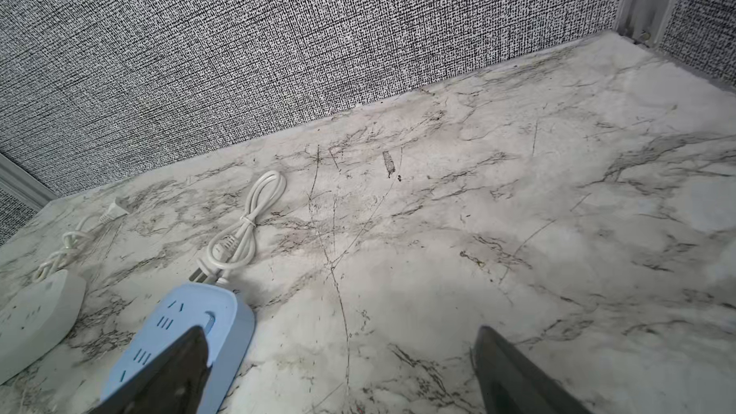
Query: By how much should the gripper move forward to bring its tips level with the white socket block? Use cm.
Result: 13.7 cm
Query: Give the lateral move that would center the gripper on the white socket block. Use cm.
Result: left 33.4 cm
